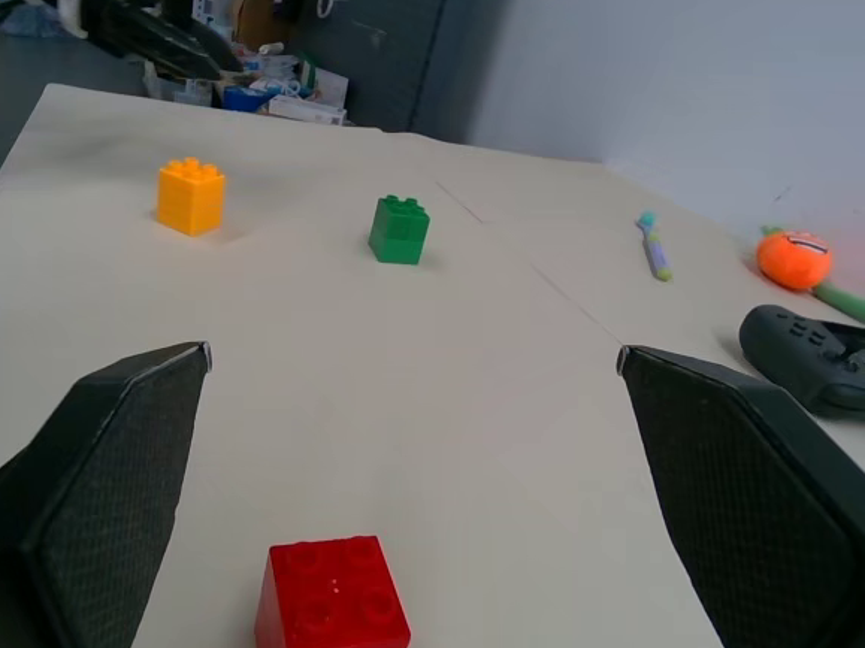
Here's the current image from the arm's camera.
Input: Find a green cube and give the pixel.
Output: <399, 229>
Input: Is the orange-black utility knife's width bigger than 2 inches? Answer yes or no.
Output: Not visible.
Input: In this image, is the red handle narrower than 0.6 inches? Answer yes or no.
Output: Not in frame.
